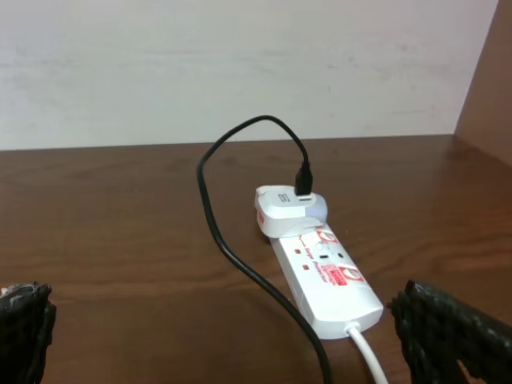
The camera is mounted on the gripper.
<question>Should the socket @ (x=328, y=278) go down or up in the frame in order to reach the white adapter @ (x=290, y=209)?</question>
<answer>Up.</answer>
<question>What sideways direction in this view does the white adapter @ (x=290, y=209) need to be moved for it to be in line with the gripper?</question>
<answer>Left.</answer>
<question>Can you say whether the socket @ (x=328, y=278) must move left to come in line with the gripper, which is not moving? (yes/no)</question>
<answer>Yes.</answer>
